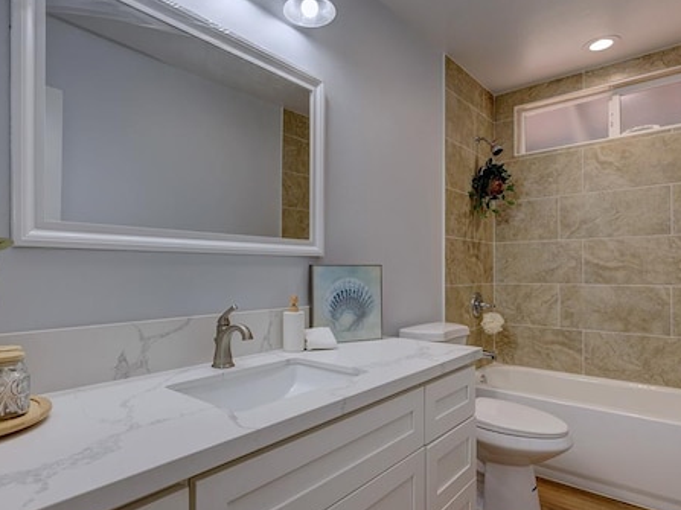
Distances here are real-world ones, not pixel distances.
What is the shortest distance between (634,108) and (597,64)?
371 mm

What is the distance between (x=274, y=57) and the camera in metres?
1.52

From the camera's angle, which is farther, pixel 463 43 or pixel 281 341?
pixel 463 43

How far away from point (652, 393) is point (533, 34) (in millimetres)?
2207

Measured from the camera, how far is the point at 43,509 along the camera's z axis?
50 centimetres

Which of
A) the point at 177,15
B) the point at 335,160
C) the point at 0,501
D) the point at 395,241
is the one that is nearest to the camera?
the point at 0,501

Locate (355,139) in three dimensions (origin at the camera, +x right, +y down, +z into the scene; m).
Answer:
(0.07, -0.53, 1.91)

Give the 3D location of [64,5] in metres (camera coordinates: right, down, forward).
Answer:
(-0.68, -0.61, 1.03)

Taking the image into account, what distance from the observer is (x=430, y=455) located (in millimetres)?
1307

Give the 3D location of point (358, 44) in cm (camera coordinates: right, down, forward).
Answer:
(8, -98, 196)

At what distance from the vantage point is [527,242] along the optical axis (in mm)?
3070

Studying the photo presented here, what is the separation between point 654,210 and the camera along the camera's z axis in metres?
2.59

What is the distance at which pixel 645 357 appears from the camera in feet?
8.47

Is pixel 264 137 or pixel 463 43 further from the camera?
pixel 463 43

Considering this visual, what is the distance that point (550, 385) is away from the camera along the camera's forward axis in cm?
282

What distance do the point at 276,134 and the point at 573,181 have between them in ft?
7.42

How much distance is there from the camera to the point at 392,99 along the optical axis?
215 cm

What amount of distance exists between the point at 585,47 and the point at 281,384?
104 inches

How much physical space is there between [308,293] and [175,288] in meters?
0.57

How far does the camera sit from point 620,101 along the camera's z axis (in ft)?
9.08

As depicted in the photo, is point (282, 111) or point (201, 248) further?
point (282, 111)

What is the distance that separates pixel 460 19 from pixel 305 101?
1180mm

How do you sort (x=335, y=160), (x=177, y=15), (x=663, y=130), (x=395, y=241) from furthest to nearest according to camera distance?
(x=663, y=130) > (x=395, y=241) > (x=335, y=160) > (x=177, y=15)
